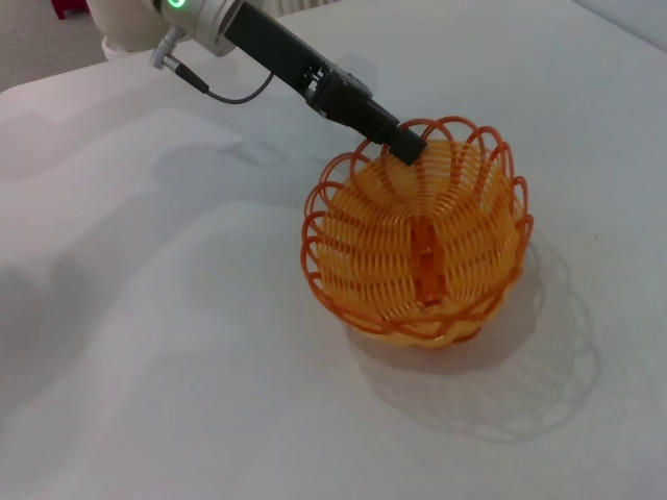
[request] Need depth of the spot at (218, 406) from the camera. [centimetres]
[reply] That's 33cm.
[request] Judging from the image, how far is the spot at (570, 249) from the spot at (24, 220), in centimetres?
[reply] Just about 39cm.
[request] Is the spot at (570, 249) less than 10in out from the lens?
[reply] No.
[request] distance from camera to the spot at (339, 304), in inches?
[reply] 13in or so.
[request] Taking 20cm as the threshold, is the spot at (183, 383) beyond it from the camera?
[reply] Yes.
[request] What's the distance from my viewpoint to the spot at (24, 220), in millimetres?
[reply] I'd say 478mm.
